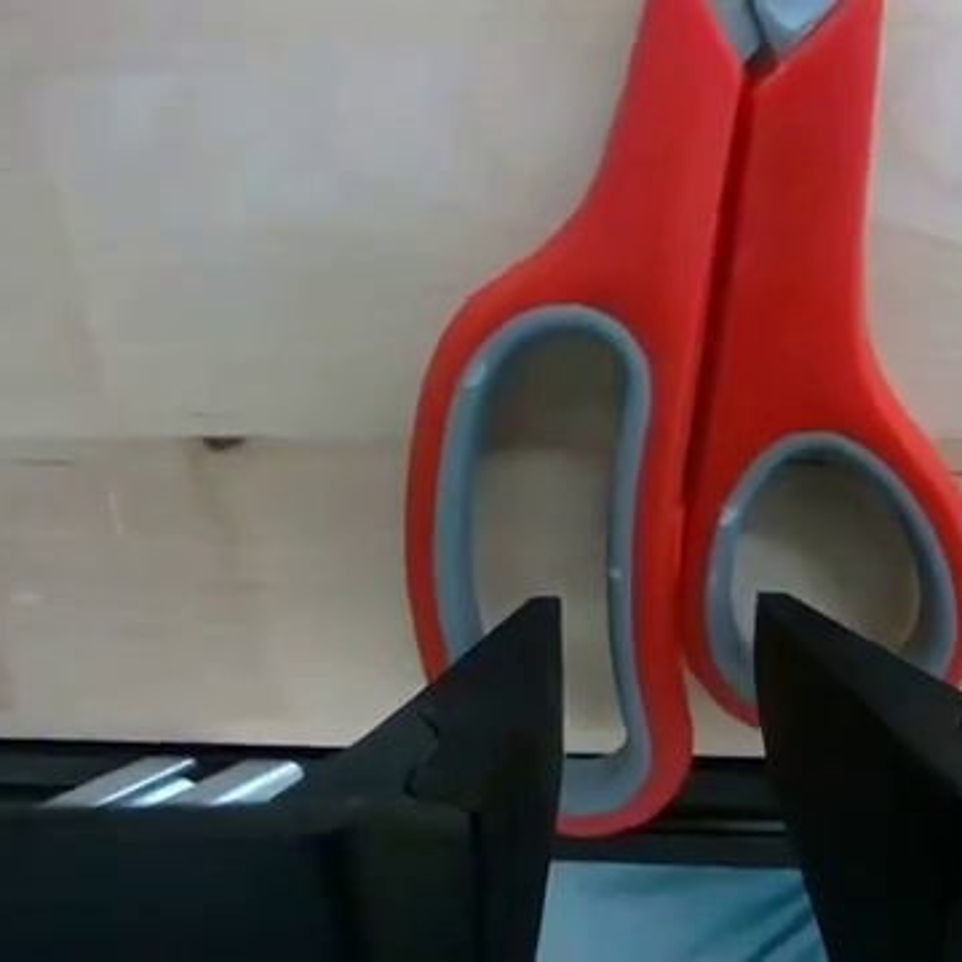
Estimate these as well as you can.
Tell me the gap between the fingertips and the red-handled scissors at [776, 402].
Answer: 32 millimeters
